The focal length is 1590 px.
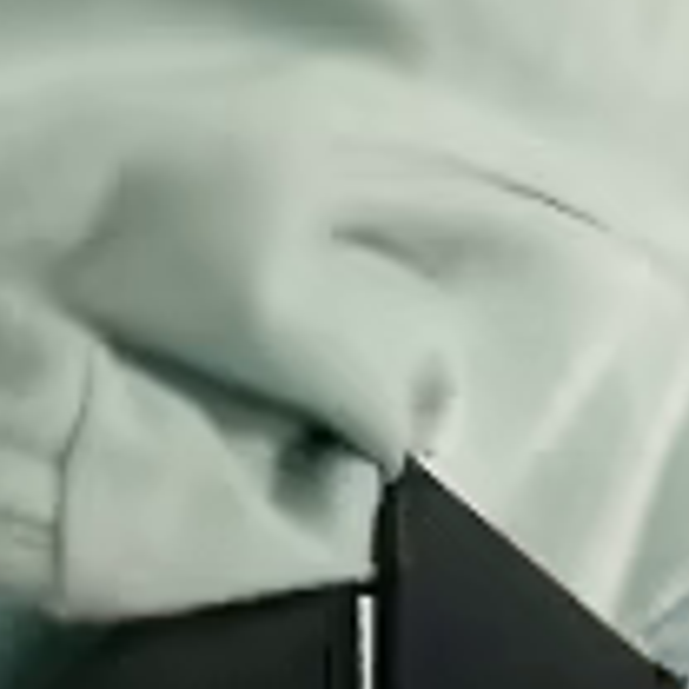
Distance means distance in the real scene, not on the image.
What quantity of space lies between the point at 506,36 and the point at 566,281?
0.043 m

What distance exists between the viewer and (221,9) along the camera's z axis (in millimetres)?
162

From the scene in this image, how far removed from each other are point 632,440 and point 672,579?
0.198ft

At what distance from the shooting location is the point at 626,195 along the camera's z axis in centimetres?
23.1

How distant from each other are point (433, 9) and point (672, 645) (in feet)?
0.670

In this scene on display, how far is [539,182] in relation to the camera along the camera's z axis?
0.214 m

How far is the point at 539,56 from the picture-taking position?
0.202 metres

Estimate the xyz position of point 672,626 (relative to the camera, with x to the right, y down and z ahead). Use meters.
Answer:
(0.070, 0.060, 0.342)

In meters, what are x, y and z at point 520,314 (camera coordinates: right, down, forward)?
(0.025, -0.004, 0.223)

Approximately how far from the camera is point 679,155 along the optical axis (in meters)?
0.236

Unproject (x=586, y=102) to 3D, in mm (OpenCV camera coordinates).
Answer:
(33, -33, 214)

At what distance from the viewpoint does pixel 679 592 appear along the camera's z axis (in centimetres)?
32.2

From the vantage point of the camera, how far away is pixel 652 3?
0.212 m

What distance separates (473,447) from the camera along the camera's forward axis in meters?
0.236

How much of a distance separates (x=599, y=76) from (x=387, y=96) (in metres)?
0.041

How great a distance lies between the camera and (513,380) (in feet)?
0.761
